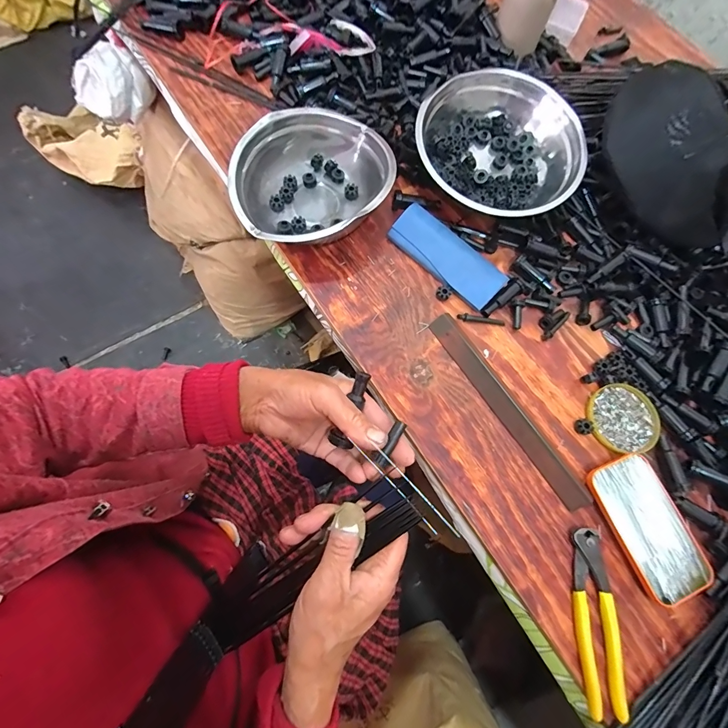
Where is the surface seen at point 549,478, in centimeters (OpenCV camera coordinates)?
(21.5, 13.2, 43.3)

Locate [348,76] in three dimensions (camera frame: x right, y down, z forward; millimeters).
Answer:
(-24, -441, 576)

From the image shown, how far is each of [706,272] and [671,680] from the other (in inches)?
19.88

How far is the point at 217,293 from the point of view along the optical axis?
1092 millimetres

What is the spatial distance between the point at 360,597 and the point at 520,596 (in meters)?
0.217

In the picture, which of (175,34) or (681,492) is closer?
(681,492)

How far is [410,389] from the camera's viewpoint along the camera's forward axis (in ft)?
1.483

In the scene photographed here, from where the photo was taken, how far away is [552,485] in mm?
431

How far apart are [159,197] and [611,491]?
1079 mm

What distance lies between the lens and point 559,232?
1.770 ft

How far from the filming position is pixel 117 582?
0.266 m

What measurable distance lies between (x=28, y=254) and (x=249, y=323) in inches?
33.69

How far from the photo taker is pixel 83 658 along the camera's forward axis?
212 mm

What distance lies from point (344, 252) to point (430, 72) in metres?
0.355

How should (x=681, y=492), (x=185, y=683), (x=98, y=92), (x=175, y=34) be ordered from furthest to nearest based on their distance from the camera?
1. (x=98, y=92)
2. (x=175, y=34)
3. (x=681, y=492)
4. (x=185, y=683)

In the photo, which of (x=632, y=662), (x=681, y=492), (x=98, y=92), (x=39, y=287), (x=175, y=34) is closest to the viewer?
(x=632, y=662)

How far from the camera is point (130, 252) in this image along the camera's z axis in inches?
52.48

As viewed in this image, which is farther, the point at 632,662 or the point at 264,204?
the point at 264,204

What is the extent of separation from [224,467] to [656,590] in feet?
1.750

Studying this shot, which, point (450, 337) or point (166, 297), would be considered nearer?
point (450, 337)

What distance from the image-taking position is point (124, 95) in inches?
27.45

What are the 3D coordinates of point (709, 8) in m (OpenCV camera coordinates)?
(1.168, -1.204, 1.270)

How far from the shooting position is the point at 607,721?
1.202 ft
